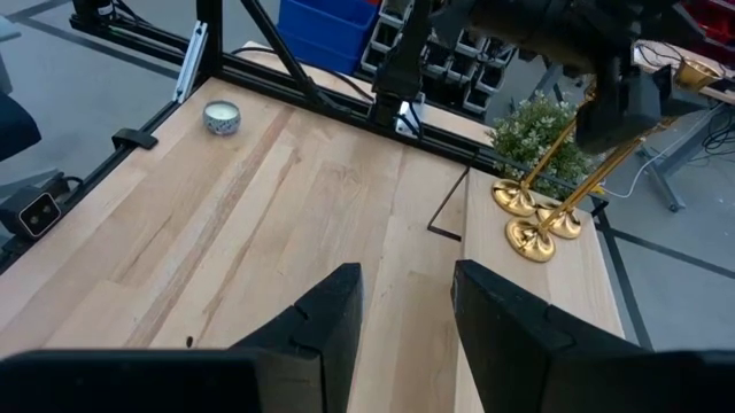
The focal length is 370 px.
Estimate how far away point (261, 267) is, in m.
0.513
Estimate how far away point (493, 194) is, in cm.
51.4
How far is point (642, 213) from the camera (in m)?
2.504
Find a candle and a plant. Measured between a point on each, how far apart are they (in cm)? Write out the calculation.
Candle: at (221, 117), depth ≈ 63.7 cm
Plant: at (538, 126), depth ≈ 60.8 cm
Difference in the image plane ≈ 53.2 cm
Depth difference = 63.7 - 60.8 = 2.9 cm
Straight-line distance = √(difference in the image plane² + depth difference²) = √(53.2² + 2.9²) = 53.3 cm
